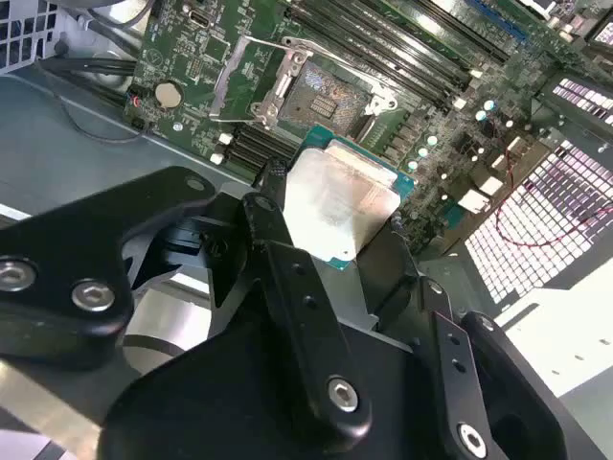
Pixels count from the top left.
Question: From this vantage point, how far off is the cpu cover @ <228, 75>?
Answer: 28.8 centimetres.

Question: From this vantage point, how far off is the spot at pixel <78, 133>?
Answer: 27.8 centimetres.

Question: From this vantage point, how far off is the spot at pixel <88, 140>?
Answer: 27.9 centimetres.

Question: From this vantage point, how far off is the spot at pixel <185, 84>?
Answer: 29.9 centimetres.

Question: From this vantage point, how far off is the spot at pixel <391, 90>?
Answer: 29.7 centimetres.

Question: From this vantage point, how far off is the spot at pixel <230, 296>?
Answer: 9.7 centimetres.

